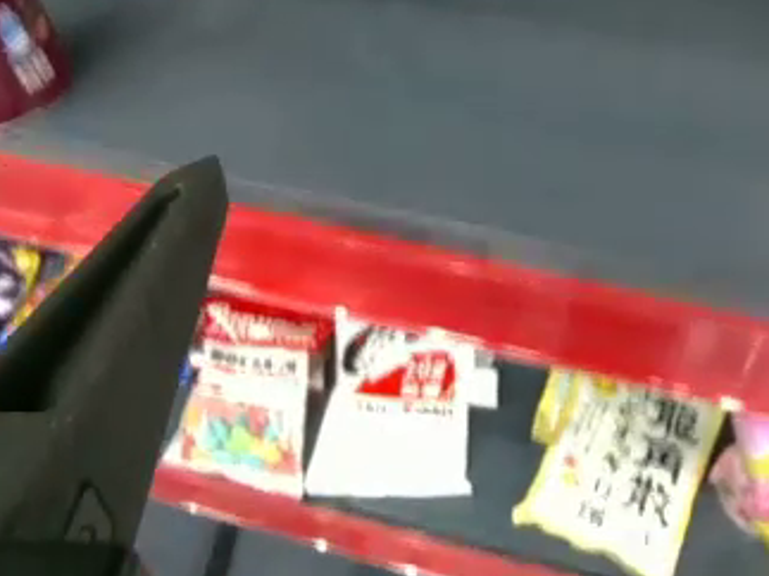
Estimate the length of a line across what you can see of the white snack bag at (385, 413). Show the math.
Physical span ≈ 12.2 cm
Edge pixels: (330, 403), (468, 429)
Span in pixels = √((468 − 330)² + (429 − 403)²) = 140 px
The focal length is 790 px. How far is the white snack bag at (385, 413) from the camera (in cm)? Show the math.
Depth = focal length × physical span ÷ span in pixels = 790 × 12.2 ÷ 140 = 68.8 cm
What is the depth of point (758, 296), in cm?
29.0
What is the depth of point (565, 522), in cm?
63.5
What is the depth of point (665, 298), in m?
0.291
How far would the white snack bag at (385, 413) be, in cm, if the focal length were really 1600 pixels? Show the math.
Depth = focal length × physical span ÷ span in pixels = 1600 × 12.2 ÷ 140 = 139.4 cm
